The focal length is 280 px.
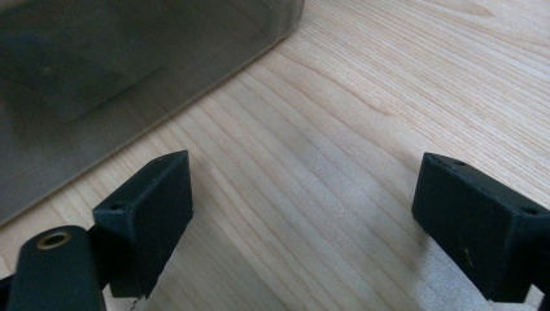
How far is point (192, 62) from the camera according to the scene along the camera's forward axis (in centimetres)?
10.5

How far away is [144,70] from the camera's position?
91 millimetres

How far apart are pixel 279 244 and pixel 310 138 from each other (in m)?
0.044

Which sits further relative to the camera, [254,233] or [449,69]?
[449,69]

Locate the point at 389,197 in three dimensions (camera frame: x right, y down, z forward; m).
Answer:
(0.042, 0.016, 0.103)

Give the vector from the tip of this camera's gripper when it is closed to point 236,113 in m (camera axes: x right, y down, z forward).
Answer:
(-0.025, -0.024, 0.009)

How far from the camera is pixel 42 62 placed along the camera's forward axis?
0.225ft

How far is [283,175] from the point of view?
107mm

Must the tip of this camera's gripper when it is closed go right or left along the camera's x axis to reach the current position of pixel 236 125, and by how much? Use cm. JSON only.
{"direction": "left", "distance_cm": 2.5}

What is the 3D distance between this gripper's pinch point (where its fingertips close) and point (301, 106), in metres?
0.029

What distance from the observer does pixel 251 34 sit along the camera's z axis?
0.385 feet

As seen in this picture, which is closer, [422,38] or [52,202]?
[52,202]

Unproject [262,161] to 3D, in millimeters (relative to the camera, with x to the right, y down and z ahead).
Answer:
(-5, 2, 110)

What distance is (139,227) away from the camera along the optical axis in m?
0.062

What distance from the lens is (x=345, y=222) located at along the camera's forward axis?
0.324ft

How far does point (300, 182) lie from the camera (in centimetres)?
10.6

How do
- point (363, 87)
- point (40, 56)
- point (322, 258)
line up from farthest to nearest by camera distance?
point (363, 87), point (322, 258), point (40, 56)

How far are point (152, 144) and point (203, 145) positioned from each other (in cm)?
2.1

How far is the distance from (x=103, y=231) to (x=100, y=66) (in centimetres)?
4.8

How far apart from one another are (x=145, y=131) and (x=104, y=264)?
0.065 metres

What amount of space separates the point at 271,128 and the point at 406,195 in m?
0.058

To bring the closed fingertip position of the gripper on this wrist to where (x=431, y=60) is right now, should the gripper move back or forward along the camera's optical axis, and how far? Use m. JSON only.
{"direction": "forward", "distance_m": 0.023}

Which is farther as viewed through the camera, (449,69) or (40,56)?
(449,69)

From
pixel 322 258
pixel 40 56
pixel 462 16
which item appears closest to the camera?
pixel 40 56

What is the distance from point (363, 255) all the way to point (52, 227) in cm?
10.9

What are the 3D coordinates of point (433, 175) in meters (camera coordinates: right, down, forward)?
(0.045, 0.006, 0.079)

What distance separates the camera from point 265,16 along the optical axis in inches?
4.52
